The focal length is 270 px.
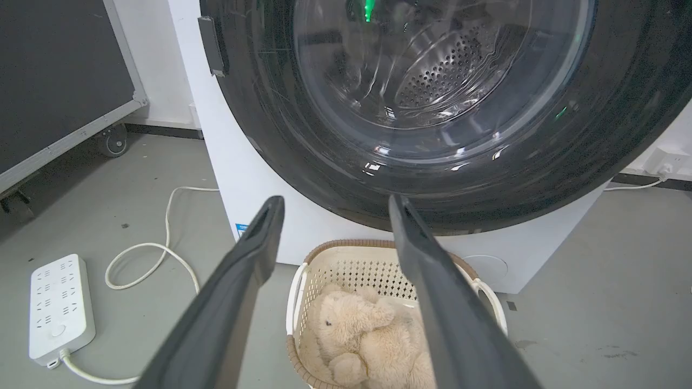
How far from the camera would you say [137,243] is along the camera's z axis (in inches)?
26.20

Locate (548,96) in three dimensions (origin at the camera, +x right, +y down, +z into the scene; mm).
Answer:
(245, -110, 304)

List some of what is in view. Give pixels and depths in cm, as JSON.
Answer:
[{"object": "dark wheeled panel", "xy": [53, 81], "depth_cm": 68.6}, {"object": "door", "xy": [302, 140], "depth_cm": 35.5}]

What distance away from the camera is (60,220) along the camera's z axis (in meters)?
0.723

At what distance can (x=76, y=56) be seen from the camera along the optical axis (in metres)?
0.736

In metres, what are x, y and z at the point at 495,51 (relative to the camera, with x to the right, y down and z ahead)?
(0.191, -0.174, 0.322)

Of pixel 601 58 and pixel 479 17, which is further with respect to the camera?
pixel 479 17

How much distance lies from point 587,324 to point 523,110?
1.712 feet

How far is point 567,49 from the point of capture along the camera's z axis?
27.9 cm

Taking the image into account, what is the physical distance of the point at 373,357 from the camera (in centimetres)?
38.5

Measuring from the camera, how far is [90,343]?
18.68 inches

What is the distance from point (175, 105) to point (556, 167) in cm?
120.8

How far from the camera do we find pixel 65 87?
0.722m

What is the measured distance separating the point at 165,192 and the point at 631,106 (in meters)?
1.040

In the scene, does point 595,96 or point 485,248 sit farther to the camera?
point 485,248

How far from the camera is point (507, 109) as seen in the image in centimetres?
33.9

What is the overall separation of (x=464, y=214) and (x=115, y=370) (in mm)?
642

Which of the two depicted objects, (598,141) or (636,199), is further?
(636,199)
